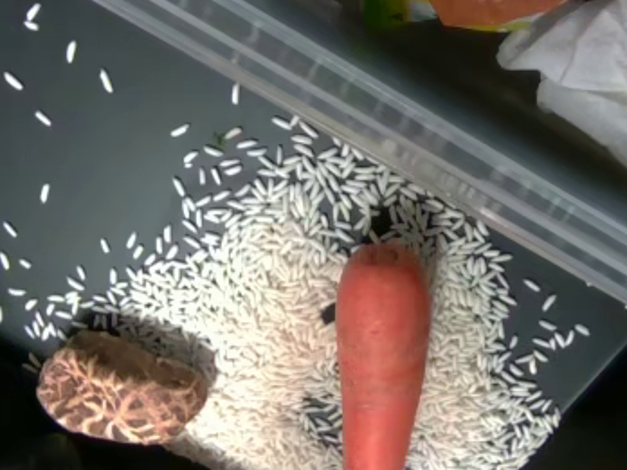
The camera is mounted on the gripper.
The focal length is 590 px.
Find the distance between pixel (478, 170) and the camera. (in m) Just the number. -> 0.180
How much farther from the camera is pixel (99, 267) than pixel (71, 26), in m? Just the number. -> 0.030
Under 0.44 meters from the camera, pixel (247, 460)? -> yes
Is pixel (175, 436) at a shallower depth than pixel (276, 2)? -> no
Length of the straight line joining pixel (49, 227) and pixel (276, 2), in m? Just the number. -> 0.117
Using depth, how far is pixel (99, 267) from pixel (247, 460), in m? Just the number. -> 0.100
